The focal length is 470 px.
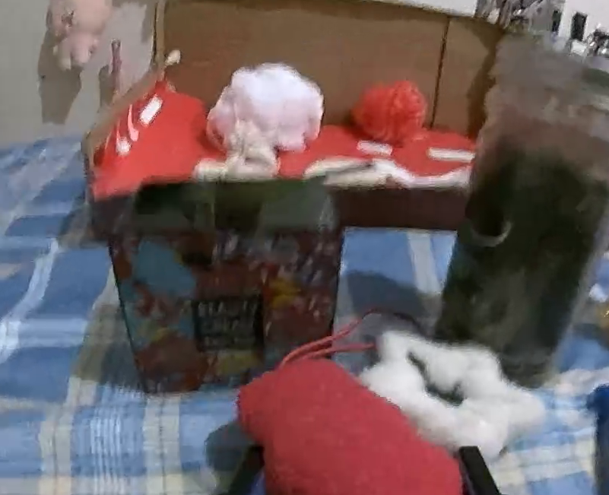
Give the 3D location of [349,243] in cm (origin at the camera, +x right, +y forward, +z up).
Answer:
(2.3, 23.6, 0.2)

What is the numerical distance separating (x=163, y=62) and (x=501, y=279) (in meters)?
0.373

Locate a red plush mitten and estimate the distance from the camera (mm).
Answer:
[363, 483], 86 mm

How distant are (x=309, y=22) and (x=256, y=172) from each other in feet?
0.734

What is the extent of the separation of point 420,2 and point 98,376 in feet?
4.328

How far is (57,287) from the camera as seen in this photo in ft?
0.683

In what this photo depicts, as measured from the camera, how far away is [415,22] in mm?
436

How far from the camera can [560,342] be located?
15.8cm

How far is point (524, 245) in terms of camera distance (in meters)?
0.141

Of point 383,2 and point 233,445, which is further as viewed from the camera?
point 383,2

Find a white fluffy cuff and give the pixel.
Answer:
(450, 395)

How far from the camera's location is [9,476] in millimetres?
118

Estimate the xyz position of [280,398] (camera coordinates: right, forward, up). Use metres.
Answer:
(-0.006, 0.109, -0.036)

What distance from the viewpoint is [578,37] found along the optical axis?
1199 millimetres

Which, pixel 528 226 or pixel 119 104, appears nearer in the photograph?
pixel 528 226

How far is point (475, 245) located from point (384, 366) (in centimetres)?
5.4

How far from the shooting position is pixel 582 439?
13.9 centimetres

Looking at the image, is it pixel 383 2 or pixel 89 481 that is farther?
pixel 383 2

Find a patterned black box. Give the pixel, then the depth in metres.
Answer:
(229, 285), 0.137 metres

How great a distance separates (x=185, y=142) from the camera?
0.362 meters
